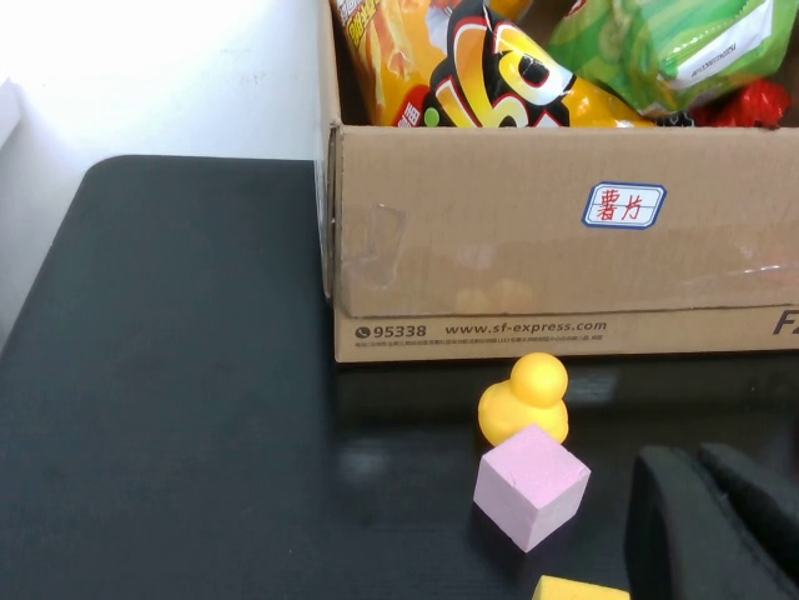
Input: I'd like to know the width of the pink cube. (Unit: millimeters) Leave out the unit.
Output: 49
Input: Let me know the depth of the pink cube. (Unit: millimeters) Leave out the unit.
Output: 344
